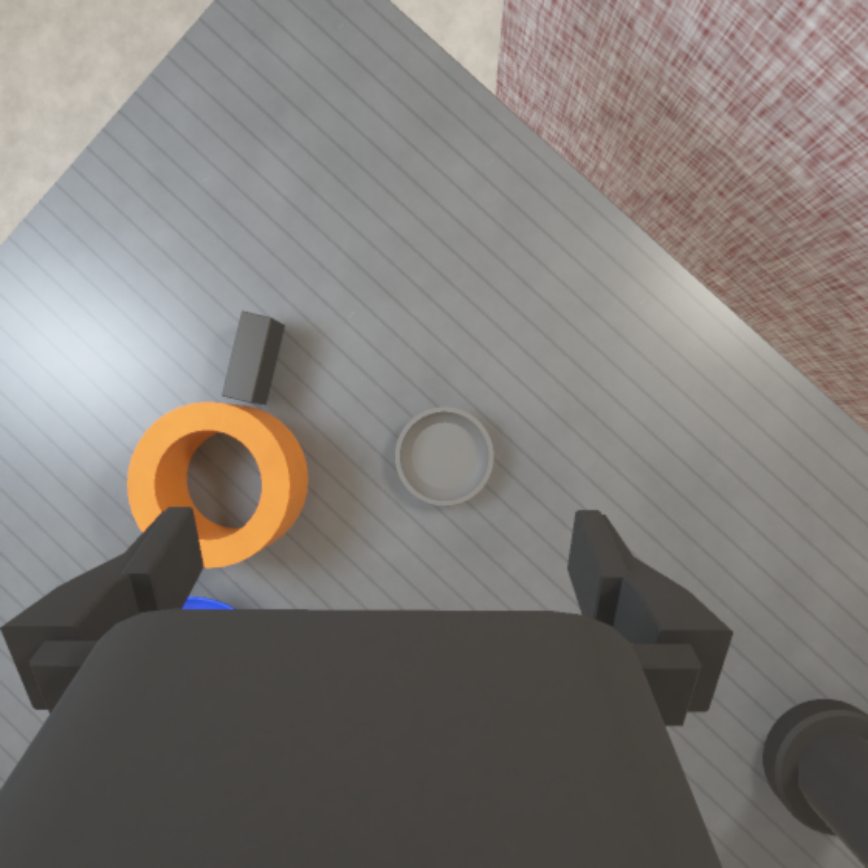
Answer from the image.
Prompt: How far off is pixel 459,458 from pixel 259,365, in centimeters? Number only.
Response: 16

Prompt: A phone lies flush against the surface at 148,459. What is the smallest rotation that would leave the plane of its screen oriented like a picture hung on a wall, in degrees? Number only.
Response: 90

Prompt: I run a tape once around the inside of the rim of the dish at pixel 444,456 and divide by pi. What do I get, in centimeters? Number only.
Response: 7

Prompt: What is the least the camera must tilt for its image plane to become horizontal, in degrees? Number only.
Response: 3

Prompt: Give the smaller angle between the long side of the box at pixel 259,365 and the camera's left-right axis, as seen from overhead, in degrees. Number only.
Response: 76

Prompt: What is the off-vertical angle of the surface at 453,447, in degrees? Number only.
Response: 90

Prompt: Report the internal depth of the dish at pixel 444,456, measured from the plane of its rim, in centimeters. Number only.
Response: 1

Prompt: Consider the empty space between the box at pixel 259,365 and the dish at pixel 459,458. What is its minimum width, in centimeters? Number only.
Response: 11

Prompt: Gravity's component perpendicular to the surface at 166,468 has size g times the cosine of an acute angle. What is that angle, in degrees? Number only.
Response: 90

